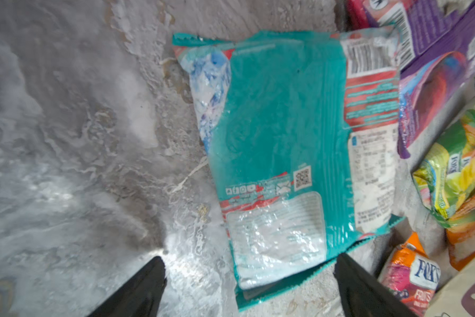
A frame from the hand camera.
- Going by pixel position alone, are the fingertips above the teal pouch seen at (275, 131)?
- No
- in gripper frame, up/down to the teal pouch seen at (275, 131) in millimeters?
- 61 mm up
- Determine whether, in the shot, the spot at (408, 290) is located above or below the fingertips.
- Below
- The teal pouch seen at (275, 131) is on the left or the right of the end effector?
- Right
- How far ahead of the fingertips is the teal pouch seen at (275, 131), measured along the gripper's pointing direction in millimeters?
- 23 mm
